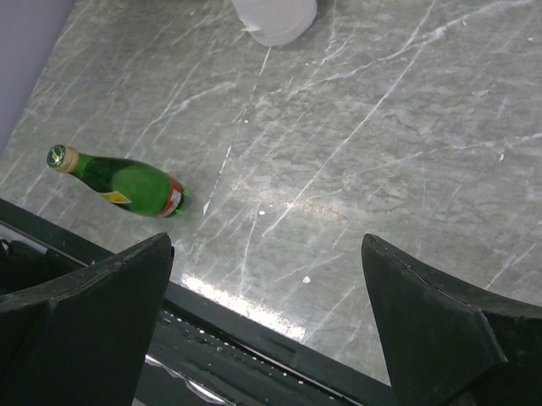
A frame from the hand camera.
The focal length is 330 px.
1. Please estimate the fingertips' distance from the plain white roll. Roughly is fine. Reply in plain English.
Close to 0.41 m.
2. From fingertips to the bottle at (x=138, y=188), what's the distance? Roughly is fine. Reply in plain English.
That's about 0.31 m.
